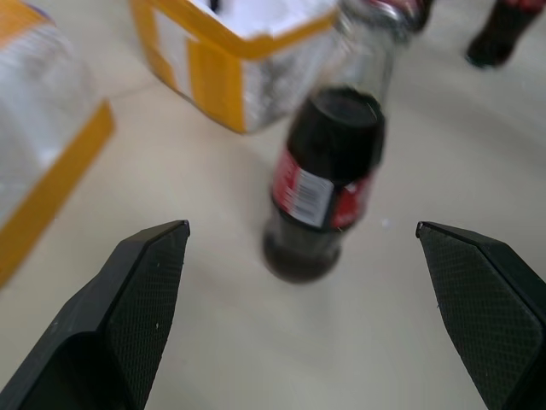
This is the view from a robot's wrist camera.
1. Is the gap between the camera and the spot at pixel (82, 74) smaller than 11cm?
no
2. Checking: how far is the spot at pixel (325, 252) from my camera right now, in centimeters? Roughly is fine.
21cm
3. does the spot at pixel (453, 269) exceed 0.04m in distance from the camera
yes
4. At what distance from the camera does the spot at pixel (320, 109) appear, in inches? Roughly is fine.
6in
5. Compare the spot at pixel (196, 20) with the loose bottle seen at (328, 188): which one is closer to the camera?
the loose bottle seen at (328, 188)
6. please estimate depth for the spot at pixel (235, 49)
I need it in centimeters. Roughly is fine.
24cm
